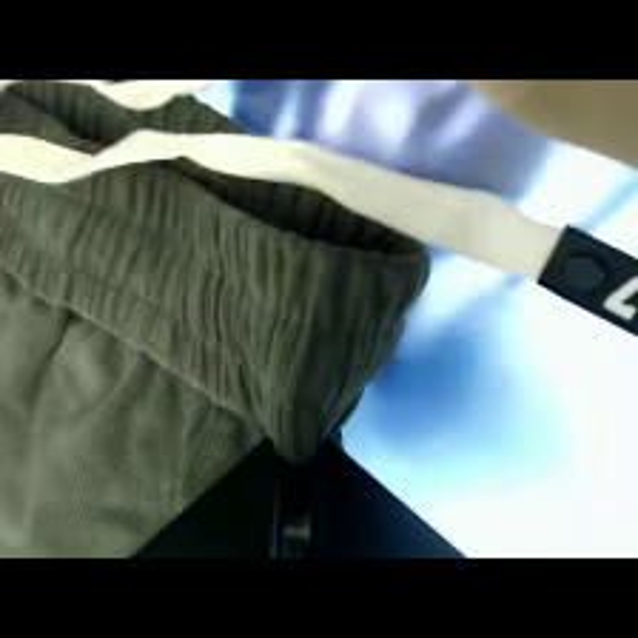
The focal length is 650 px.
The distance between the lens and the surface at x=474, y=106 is 164 millimeters.
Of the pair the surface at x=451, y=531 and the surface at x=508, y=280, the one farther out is the surface at x=451, y=531.
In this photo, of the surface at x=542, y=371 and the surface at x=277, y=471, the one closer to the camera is the surface at x=277, y=471.
